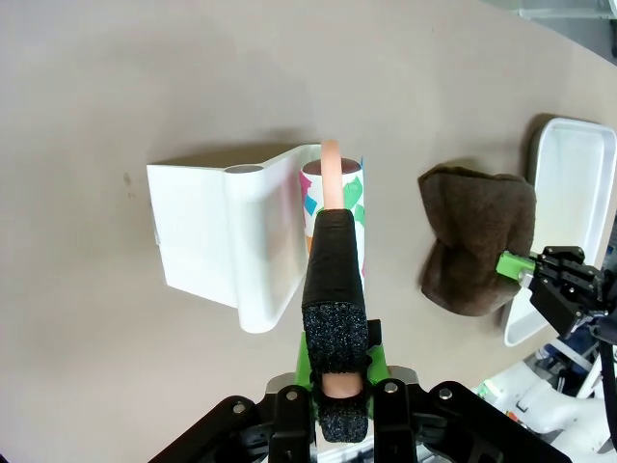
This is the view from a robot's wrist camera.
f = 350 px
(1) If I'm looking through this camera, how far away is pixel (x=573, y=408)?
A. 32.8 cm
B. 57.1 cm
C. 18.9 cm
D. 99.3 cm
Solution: B
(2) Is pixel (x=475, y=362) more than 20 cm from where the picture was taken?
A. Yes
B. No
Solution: A
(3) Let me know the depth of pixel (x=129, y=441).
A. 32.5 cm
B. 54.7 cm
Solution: A
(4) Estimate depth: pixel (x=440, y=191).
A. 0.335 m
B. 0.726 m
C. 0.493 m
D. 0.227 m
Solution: A
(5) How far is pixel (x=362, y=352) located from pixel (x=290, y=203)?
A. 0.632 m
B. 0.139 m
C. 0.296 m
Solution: B
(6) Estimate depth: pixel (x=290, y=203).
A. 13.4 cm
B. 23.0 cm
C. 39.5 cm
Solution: B
